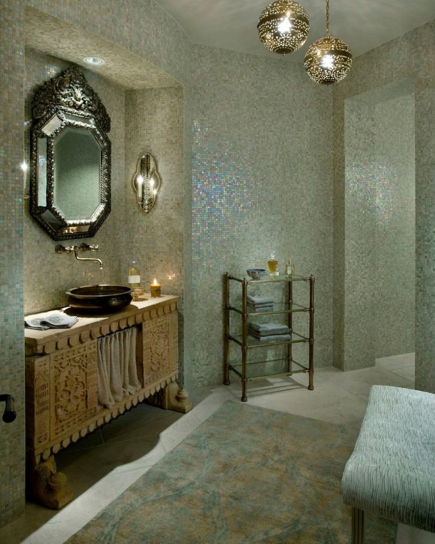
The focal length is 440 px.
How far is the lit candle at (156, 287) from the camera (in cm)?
342.6
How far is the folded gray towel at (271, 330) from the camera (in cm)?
382.6
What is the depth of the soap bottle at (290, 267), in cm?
396.5
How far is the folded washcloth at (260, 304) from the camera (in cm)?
379.1
